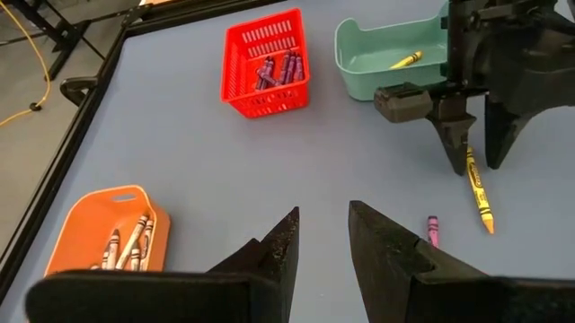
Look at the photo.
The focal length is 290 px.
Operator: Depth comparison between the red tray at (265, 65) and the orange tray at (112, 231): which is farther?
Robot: red tray
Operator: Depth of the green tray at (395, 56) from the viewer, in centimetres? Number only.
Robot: 39.6
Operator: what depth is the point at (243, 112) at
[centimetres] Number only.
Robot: 38.8
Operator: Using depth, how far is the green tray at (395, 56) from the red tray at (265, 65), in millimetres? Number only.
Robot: 188
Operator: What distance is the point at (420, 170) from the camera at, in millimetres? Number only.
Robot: 310
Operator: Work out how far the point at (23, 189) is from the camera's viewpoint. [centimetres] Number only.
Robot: 174.0
